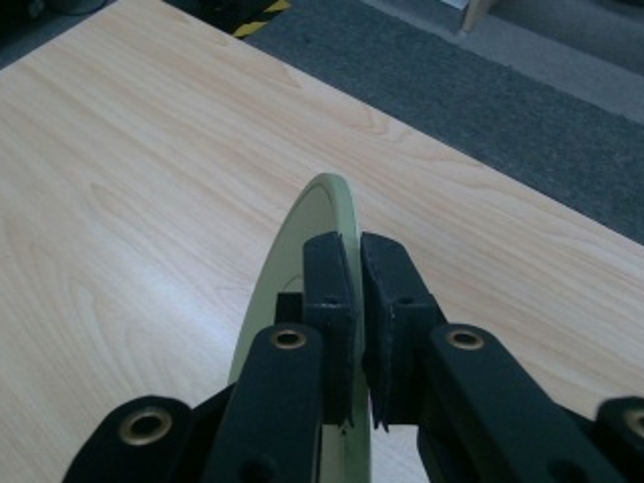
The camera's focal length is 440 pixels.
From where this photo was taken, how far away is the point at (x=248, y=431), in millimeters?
Estimated at 53 mm.
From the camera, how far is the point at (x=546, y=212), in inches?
Estimated at 11.7 in.
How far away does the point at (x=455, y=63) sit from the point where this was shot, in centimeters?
Looks like 127.8 cm.
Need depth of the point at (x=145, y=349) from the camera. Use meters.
The camera is 0.246 m from the point at (x=145, y=349).
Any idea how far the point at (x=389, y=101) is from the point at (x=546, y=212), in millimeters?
I'd say 971 mm.
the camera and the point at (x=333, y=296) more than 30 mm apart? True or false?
True.
